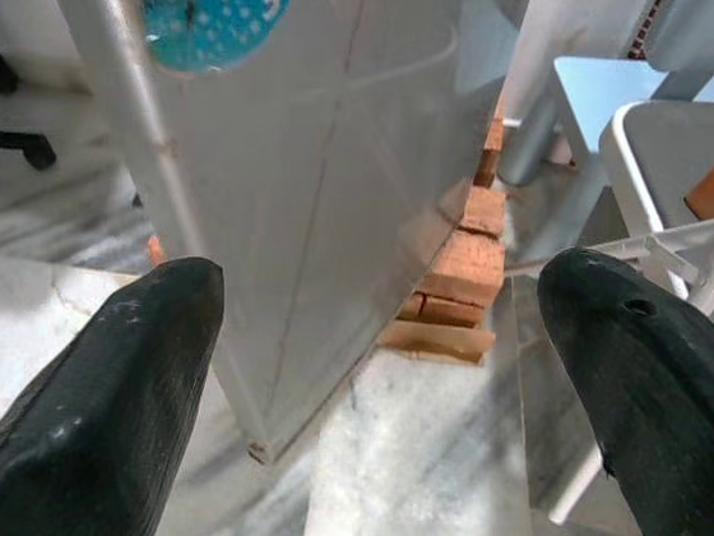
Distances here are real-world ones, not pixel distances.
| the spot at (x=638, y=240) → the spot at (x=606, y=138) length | 155 millimeters |
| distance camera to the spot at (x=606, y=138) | 597 millimeters |
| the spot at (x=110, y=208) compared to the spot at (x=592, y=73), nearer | the spot at (x=592, y=73) |
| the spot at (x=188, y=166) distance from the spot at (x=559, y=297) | 156 millimeters |
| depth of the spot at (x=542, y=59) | 981 millimeters |
